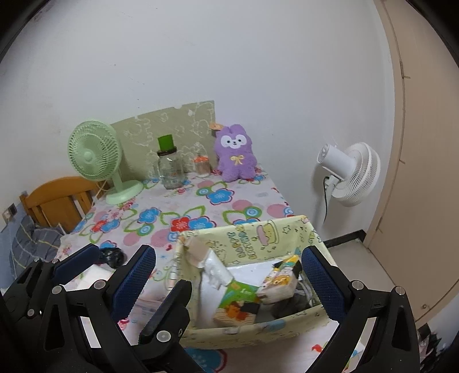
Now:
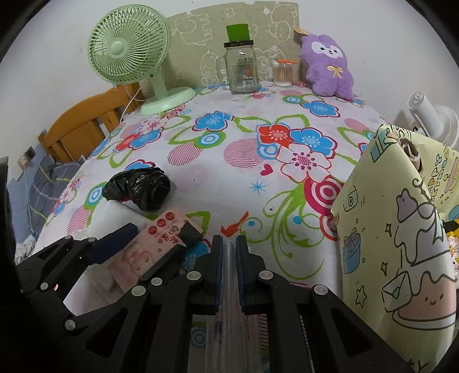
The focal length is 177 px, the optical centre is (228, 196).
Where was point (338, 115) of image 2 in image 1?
[230, 200]
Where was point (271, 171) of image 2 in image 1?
[171, 248]
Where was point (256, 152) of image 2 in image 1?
[166, 237]
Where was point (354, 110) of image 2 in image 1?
[248, 190]
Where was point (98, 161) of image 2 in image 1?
[81, 237]
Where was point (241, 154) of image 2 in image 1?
[159, 239]
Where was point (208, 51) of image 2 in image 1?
[150, 150]
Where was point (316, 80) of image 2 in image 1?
[223, 170]
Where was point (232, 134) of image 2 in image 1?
[157, 226]
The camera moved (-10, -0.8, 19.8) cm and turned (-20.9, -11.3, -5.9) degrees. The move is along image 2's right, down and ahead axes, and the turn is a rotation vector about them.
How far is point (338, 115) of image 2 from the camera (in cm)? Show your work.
In image 1: (230, 200)
Lens distortion: too large to triangulate
Estimated depth ≈ 26.4 cm
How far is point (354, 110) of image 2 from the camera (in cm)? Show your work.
In image 1: (248, 190)
Lens distortion: too large to triangulate
Estimated depth ≈ 28.0 cm
